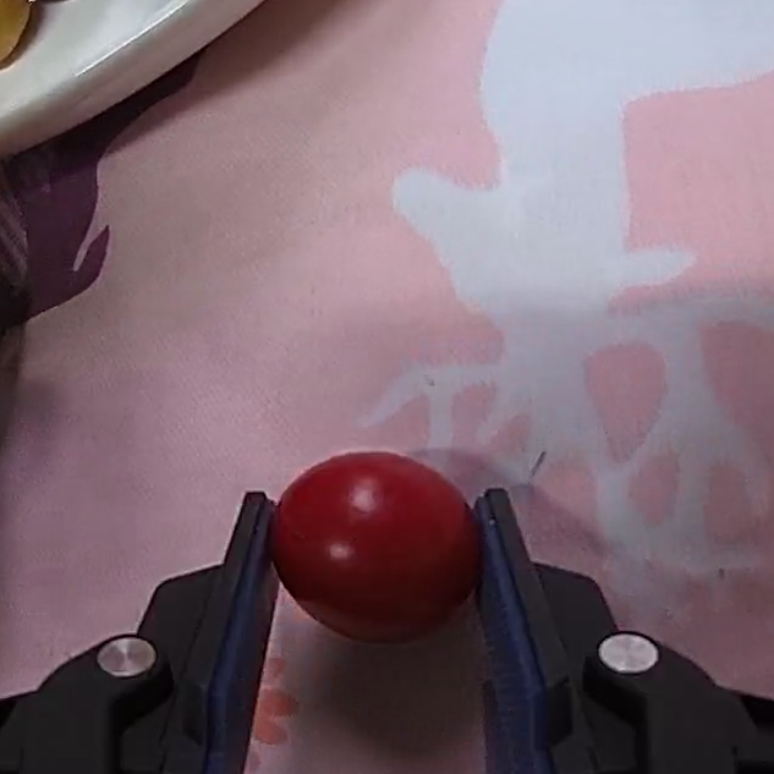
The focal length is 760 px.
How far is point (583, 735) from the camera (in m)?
0.068
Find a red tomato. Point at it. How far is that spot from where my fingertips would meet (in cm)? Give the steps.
Where the fingertips would meet: at (387, 533), depth ≈ 12.9 cm
Red tomato: at (373, 532), depth ≈ 10.4 cm
Forward = object depth - fingertip depth = 10.4 - 12.9 = -2.5 cm
Right of the fingertips ≈ -0.2 cm
Down from the fingertips ≈ -0.7 cm
Straight-line distance = sqrt(forward^2 + right^2 + down^2) = sqrt((-2.5)^2 + (-0.2)^2 + (-0.7)^2) = 2.6 cm
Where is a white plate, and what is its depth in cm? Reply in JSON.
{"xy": [162, 18], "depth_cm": 14.4}
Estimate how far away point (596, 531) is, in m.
0.119
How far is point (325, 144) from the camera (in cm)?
16.3
